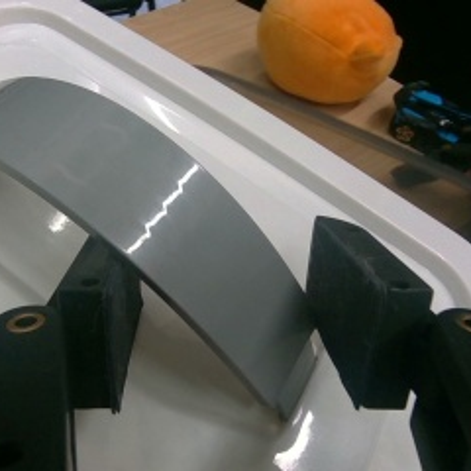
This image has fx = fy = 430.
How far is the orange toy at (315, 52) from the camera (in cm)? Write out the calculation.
True span ≈ 13.6 cm
Opposite edges: (260, 52), (399, 52)
Apparent span = 399 − 260 = 139 px
Distance from the camera = focal length × true span / apparent span = 430 × 13.6 / 139 = 42.1 cm
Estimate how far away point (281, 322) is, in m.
0.104
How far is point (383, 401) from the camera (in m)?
0.082
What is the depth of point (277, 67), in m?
0.444
